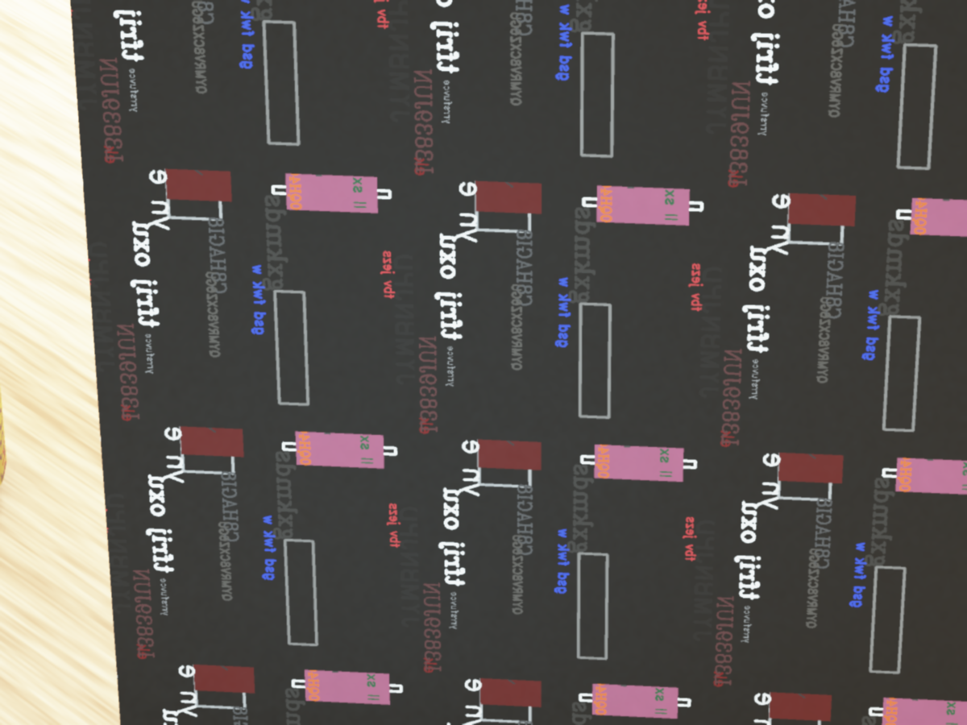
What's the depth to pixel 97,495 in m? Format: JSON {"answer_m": 0.973}
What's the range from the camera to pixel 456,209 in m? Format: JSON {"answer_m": 0.724}
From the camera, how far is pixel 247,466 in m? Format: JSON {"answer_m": 0.757}
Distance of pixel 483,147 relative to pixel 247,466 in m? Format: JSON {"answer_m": 0.081}
